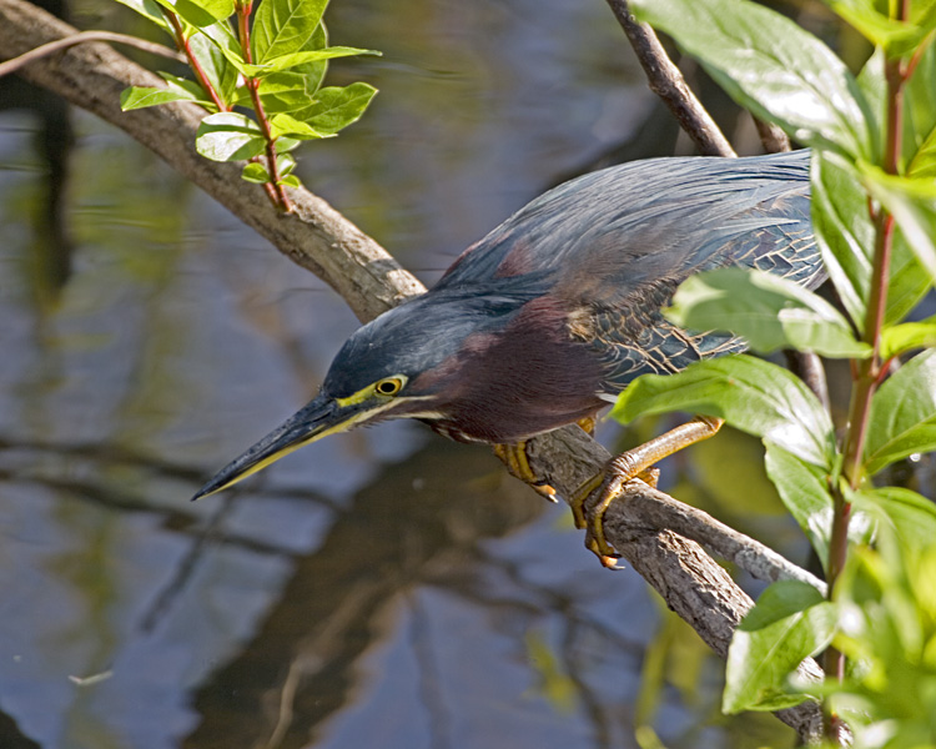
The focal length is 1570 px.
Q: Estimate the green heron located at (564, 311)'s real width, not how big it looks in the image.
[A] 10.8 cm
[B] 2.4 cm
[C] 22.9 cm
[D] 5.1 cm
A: [A] 10.8 cm
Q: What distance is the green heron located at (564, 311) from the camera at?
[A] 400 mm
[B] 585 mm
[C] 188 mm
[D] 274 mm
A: [B] 585 mm
